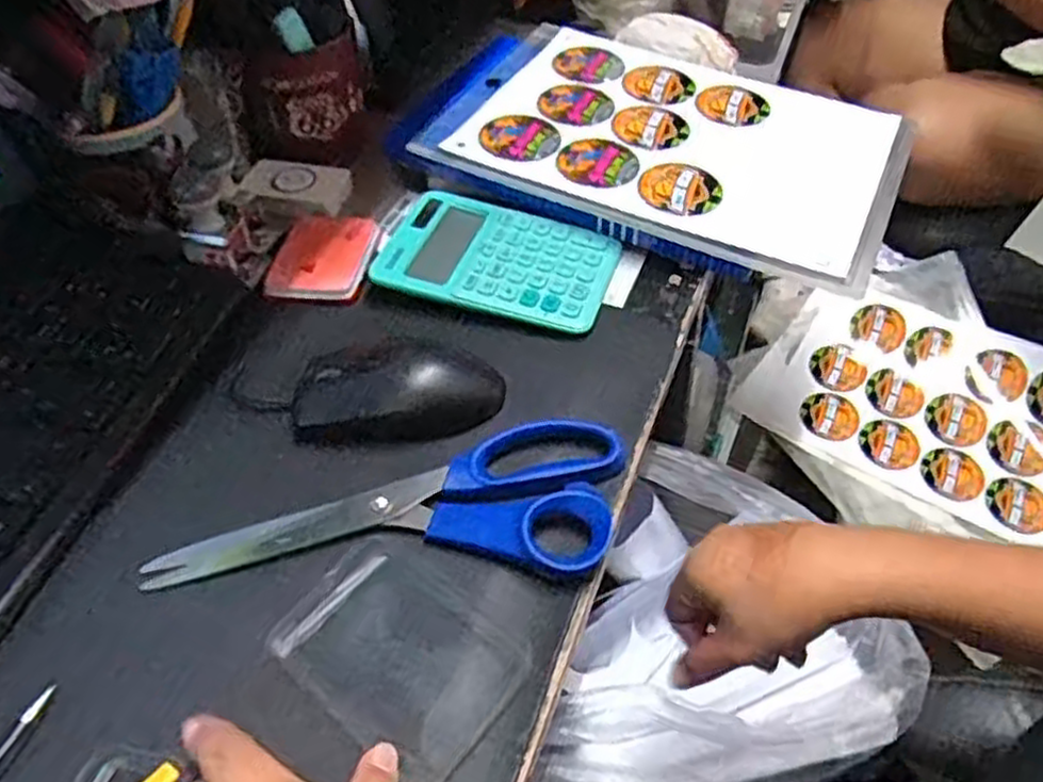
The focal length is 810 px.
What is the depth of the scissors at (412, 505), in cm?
41.5
